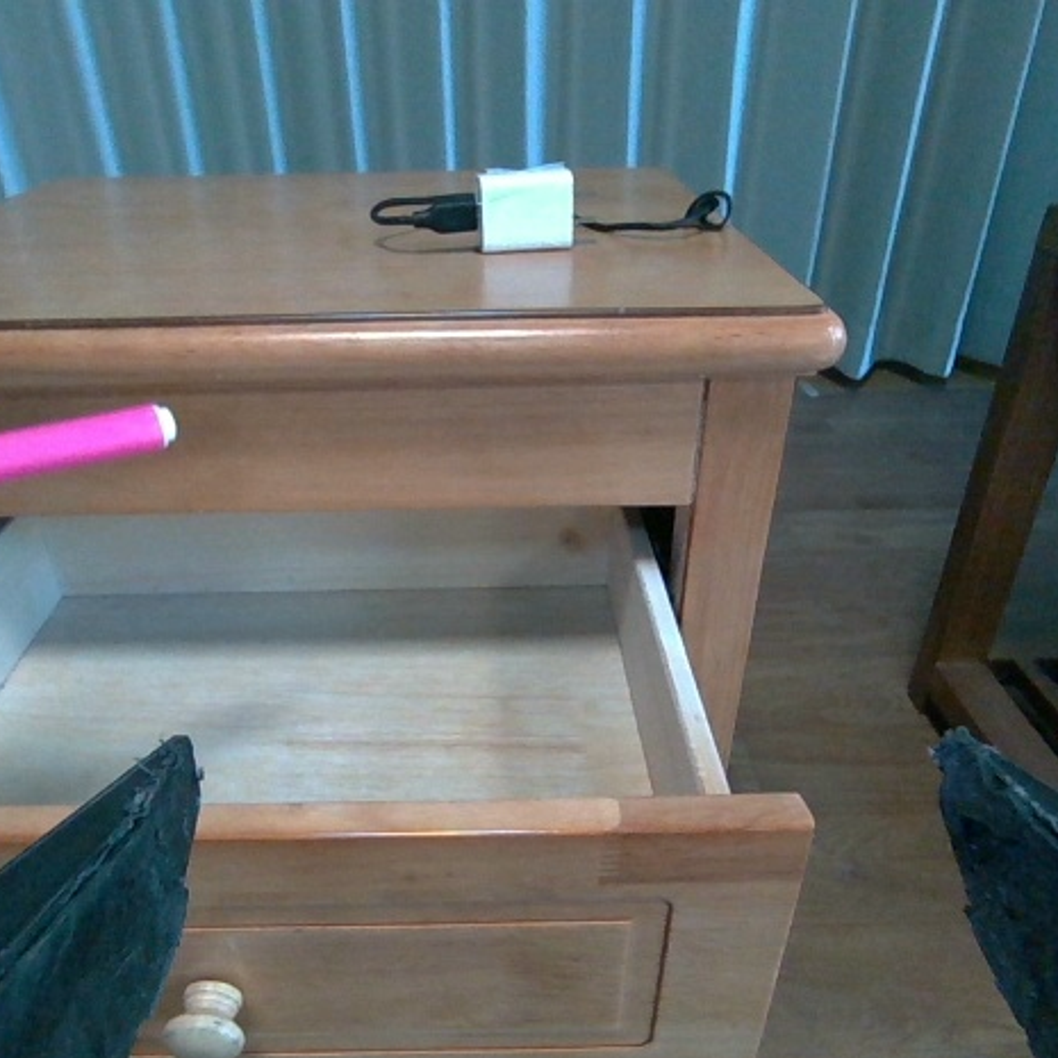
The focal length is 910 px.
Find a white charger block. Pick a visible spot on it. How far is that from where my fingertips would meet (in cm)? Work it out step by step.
Where the fingertips would meet: pixel (550, 760), depth: about 10.0 cm
White charger block: pixel (526, 205), depth: about 44.5 cm
Ahead = object depth - fingertip depth = 44.5 - 10.0 = 34.5 cm
Right of the fingertips: about 1.5 cm
Down from the fingertips: about -19.6 cm
Straight-line distance = sqrt(ahead^2 + right^2 + down^2) = sqrt(34.5^2 + 1.5^2 + (-19.6)^2) = 39.7 cm
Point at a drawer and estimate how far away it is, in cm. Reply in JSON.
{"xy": [481, 865], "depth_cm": 26.4}
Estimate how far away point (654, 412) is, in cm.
38.5
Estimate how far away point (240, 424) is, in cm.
38.7
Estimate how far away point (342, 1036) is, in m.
0.306
